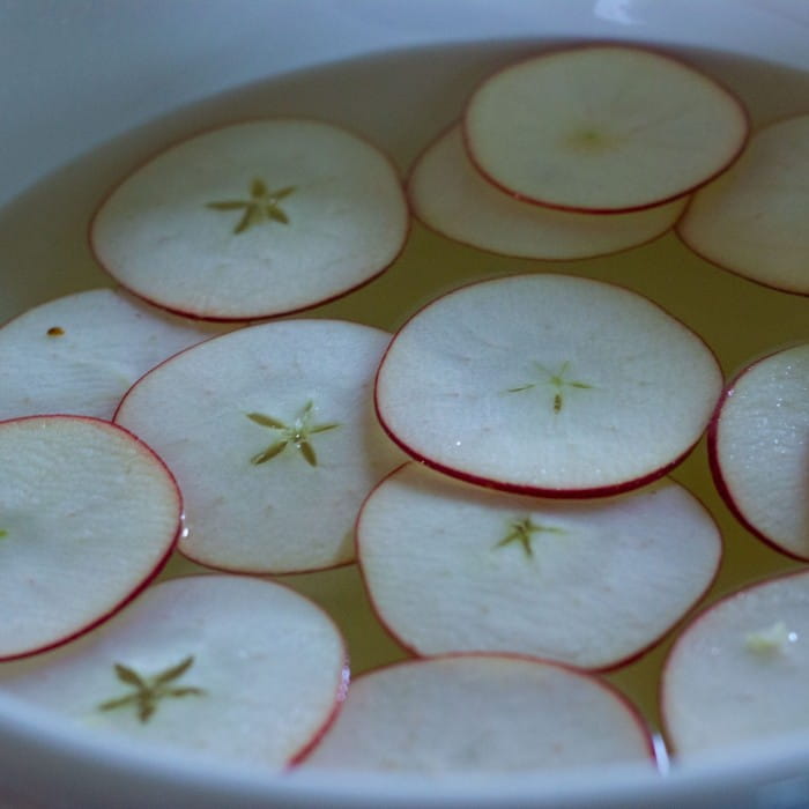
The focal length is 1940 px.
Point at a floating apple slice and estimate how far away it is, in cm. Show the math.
Position in the image: (531, 568)
Opposite edges: (361, 561), (711, 574)
Apparent span = √((711 - 361)² + (574 - 561)²) = 350 px
Actual span ≈ 7.0 cm
Depth = focal length × actual span / apparent span = 1940 × 7.0 / 350 = 38.8 cm
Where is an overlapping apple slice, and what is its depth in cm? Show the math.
Position in the image: (481, 718)
Opposite edges: (332, 725), (640, 721)
Apparent span = √((640 - 332)² + (725 - 721)²) = 308 px
Actual span ≈ 5.7 cm
Depth = focal length × actual span / apparent span = 1940 × 5.7 / 308 = 35.9 cm
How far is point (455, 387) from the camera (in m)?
0.420
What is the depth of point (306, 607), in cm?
38.2
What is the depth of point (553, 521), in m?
0.394
